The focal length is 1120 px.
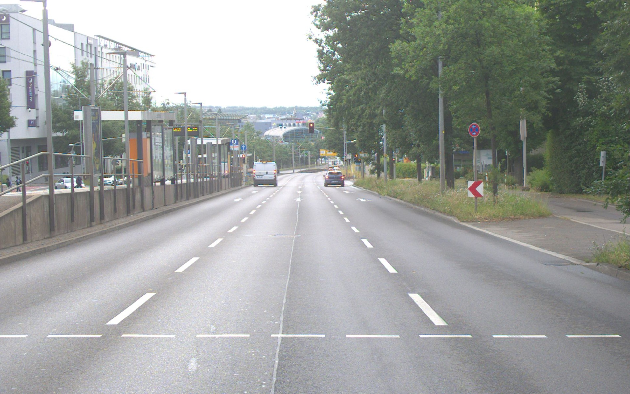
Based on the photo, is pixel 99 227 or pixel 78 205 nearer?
pixel 78 205

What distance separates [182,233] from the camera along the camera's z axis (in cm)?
2756

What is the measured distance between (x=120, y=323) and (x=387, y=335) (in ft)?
9.03

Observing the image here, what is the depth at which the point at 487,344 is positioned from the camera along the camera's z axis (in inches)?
407

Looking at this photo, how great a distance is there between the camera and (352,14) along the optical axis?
4352 centimetres

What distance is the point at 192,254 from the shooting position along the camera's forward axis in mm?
20926

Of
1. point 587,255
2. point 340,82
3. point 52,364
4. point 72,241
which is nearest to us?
point 52,364

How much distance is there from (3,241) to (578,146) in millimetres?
35294

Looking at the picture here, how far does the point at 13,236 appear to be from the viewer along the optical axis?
20.9 m

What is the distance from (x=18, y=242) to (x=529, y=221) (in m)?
17.4

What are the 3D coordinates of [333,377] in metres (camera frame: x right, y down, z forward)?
(0.15, 1.39, 8.56)

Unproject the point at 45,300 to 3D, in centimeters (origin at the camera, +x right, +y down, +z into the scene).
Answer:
(-322, 129, 1355)

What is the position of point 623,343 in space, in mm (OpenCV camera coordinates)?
(2870, 1379, 10399)

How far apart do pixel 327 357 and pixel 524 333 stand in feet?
7.96

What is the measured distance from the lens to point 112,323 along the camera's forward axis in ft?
37.5

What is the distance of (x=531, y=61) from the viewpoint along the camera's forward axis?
3553 centimetres

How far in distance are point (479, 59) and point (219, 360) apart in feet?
97.3

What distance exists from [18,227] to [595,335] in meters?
13.3

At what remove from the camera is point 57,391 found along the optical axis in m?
7.95

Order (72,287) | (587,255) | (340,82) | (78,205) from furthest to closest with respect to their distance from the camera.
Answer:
(340,82)
(78,205)
(587,255)
(72,287)

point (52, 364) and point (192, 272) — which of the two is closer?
point (52, 364)

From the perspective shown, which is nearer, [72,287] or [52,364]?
[52,364]

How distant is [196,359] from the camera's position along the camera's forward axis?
936 centimetres
